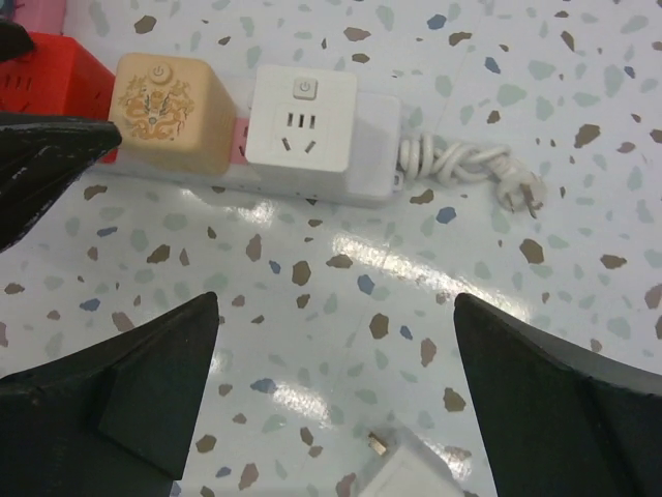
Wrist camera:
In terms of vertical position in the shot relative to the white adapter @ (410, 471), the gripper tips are further up.
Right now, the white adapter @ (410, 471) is 18 centimetres from the gripper tips.
